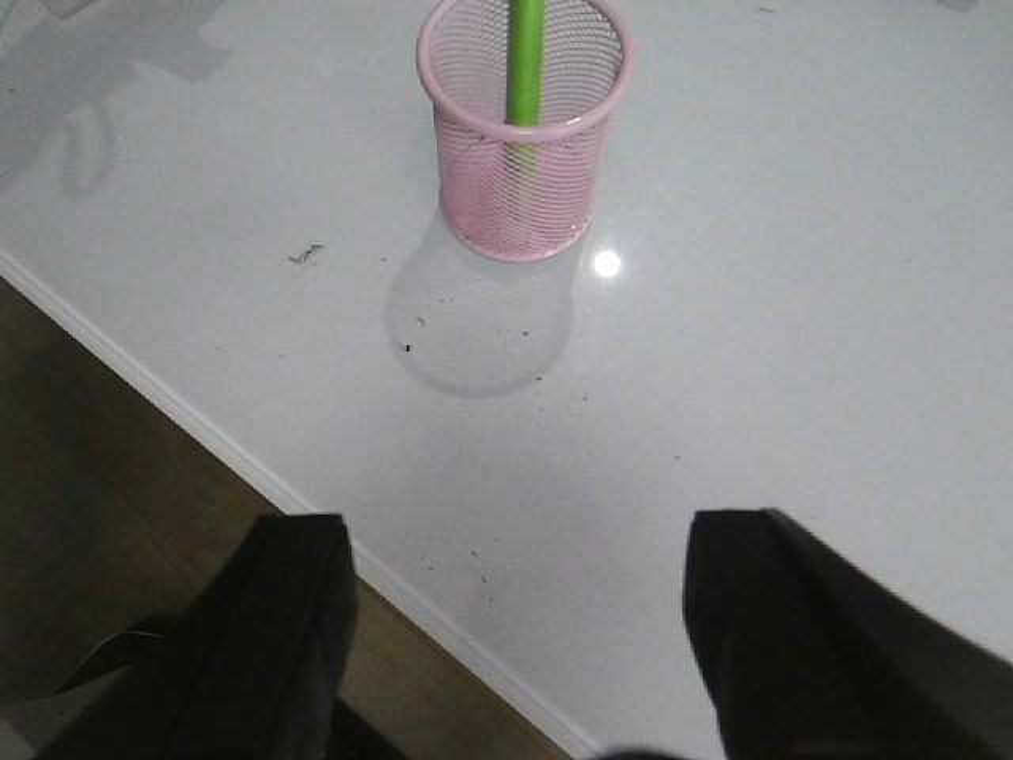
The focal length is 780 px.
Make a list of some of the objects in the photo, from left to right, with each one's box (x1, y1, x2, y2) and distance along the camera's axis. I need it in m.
- pink mesh cup: [416, 0, 632, 261]; 0.345 m
- green stick: [506, 0, 544, 125]; 0.338 m

